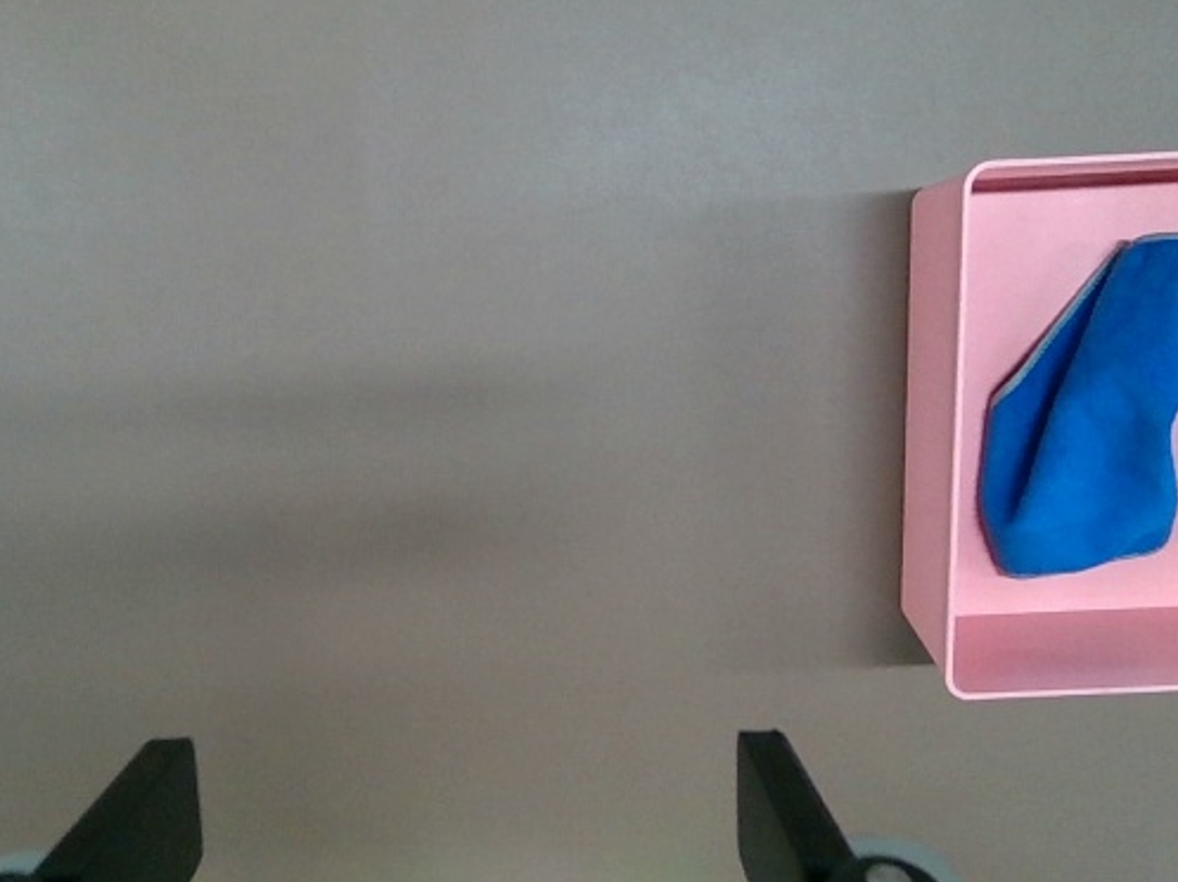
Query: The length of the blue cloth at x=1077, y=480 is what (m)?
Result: 0.221
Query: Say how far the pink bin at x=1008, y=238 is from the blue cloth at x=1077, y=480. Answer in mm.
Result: 165
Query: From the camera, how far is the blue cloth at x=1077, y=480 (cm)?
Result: 59.7
